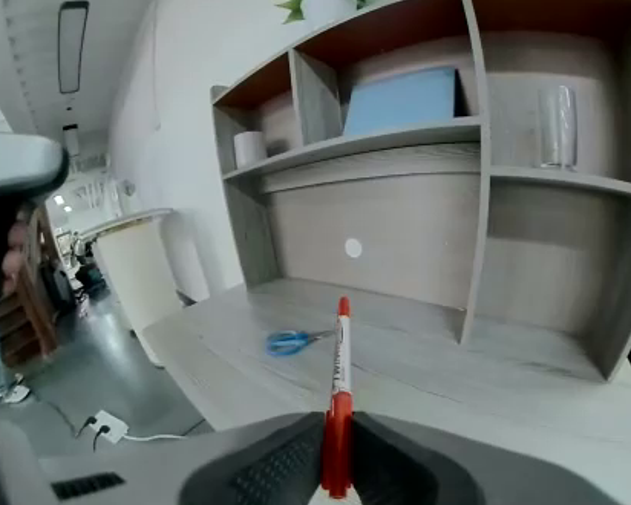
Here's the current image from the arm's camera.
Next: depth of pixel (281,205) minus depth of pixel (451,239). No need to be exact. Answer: 12 inches
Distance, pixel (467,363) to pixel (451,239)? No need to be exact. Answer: 10 inches
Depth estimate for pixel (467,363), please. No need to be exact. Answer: 11 inches
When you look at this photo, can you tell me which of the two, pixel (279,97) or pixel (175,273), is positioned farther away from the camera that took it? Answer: Pixel (175,273)
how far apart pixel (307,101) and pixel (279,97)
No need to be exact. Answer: 10 inches
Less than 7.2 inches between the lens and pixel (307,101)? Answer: No
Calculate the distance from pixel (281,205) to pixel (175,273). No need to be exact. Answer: 61 inches
